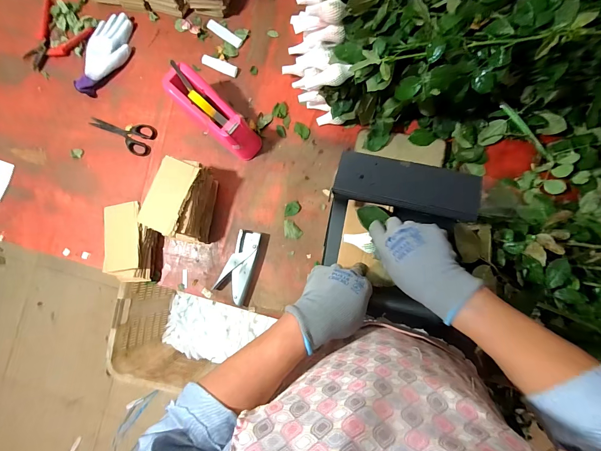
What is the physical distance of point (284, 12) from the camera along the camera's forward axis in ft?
2.222

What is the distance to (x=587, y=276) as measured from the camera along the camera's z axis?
51.2 centimetres

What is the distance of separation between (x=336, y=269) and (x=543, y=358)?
0.788ft

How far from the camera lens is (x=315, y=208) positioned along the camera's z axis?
2.056 feet

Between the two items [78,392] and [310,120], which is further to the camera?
[78,392]

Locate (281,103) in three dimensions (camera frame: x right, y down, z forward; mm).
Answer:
(-41, -266, 655)

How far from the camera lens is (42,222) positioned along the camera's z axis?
2.258 feet

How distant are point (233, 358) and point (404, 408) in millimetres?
199

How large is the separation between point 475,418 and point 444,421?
0.029 meters

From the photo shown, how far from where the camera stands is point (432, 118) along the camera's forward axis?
604mm

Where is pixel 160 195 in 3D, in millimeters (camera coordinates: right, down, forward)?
(-280, -60, 596)

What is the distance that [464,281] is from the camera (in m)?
0.348

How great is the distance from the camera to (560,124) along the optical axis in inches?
21.98

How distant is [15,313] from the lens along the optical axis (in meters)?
1.448

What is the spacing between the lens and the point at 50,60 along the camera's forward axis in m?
0.724

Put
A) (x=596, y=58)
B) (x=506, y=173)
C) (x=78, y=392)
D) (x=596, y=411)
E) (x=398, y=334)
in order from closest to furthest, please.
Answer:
(x=596, y=411), (x=398, y=334), (x=596, y=58), (x=506, y=173), (x=78, y=392)

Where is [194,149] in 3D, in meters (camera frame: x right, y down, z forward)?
(-0.239, -0.172, 0.672)

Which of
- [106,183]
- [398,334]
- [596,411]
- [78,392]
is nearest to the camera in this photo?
[596,411]

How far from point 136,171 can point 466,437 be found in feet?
2.404

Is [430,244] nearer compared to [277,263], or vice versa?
[430,244]

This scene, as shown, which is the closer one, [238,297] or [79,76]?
[238,297]

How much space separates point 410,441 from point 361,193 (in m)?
0.317

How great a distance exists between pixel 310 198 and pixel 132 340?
41.96 inches
